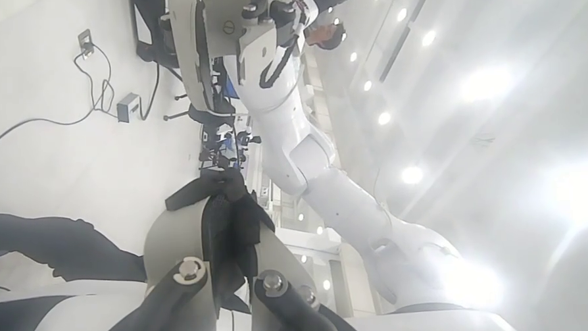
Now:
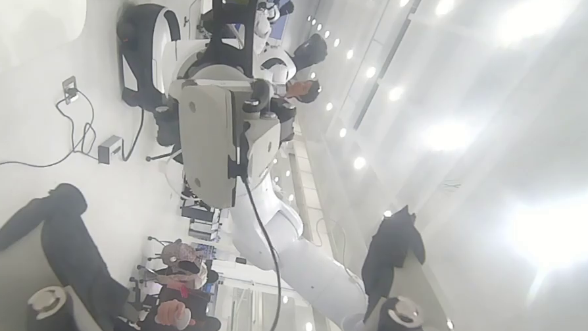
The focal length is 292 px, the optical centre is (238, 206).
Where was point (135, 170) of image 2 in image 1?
[154, 130]
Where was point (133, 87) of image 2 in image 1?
[147, 39]
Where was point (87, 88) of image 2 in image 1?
[103, 42]
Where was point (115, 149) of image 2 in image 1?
[133, 107]
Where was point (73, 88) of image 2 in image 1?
[89, 42]
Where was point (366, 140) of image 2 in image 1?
[393, 93]
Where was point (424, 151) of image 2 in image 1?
[456, 103]
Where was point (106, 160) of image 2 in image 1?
[125, 119]
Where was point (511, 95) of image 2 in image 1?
[562, 33]
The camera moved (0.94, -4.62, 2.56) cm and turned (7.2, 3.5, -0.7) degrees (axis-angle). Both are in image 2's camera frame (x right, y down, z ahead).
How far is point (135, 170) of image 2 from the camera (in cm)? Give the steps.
In image 1: (154, 130)
Lens distortion: small
Corrected for the turn = (154, 130) rotated by (-7.2, -3.5, 0.7) degrees = (137, 166)
Shift in y = 166 − 170 = -4 px, too small to triangulate
Depth by eye ≈ 281.4 cm
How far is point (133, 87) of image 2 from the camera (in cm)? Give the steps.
In image 1: (147, 39)
Lens distortion: small
Corrected for the turn = (147, 39) rotated by (-7.2, -3.5, 0.7) degrees = (135, 81)
Shift in y = 81 − 87 = -6 px, too small to triangulate
Depth by eye ≈ 215.2 cm
